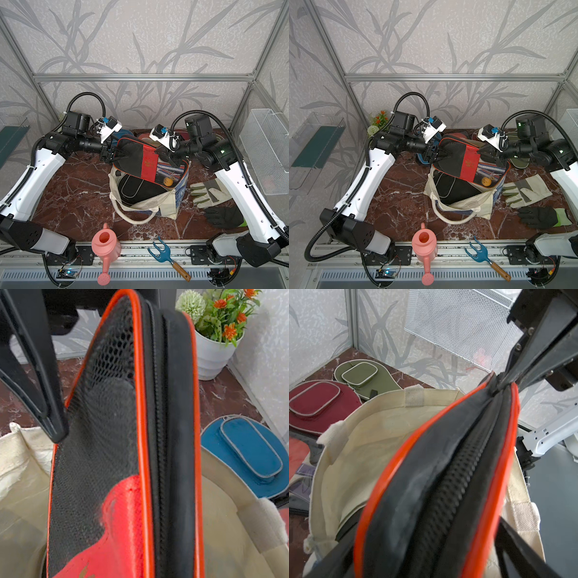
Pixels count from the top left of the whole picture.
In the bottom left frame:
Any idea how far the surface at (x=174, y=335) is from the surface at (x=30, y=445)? 19.5 centimeters.
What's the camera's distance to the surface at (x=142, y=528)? 8.8 centimeters.
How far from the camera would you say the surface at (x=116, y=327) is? 12.7 centimeters.
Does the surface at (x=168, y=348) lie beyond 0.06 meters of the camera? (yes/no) Yes.
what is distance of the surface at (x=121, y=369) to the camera 11.9 centimeters.
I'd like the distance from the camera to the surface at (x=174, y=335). 11.0 centimeters.
